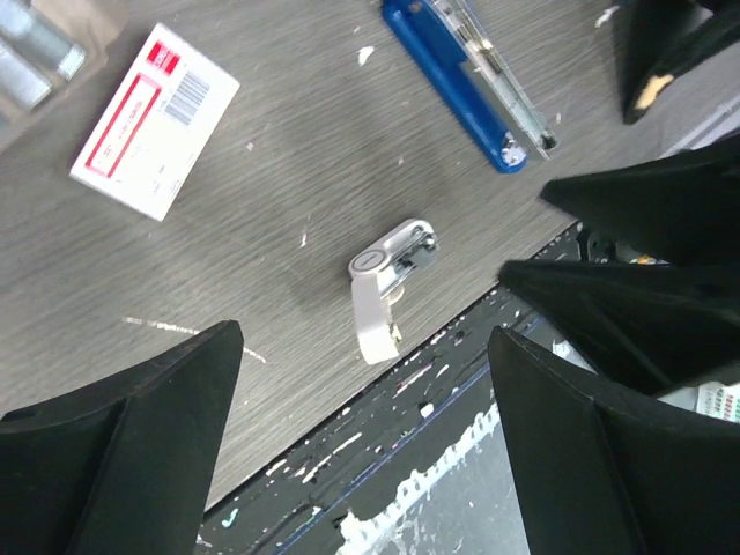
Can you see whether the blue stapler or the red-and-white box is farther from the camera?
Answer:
The blue stapler.
